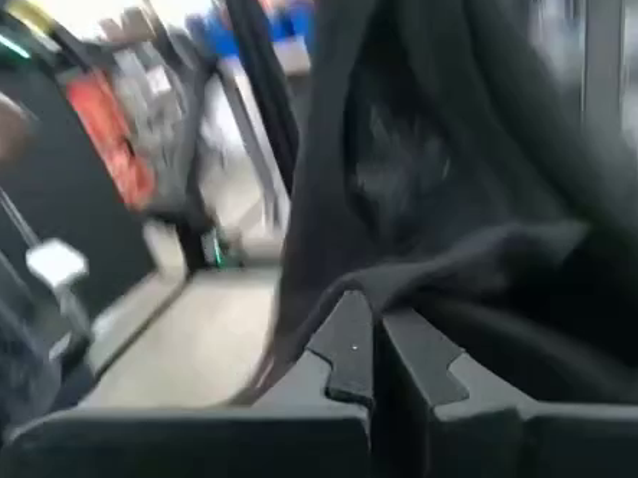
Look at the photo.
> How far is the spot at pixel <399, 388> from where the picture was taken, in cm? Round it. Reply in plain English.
8cm.
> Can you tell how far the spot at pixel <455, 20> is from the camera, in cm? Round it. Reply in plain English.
Roughly 14cm from the viewpoint.
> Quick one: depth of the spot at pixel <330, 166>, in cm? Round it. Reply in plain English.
Roughly 14cm.
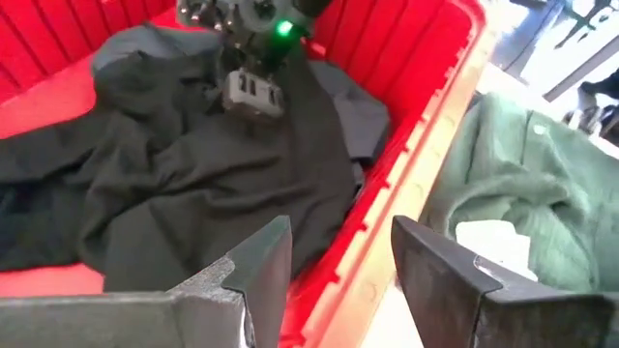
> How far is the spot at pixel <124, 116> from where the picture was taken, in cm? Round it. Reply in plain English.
30cm.
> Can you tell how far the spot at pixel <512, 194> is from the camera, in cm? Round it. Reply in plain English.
Roughly 32cm from the viewpoint.
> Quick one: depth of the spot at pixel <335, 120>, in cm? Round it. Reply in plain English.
Roughly 32cm.
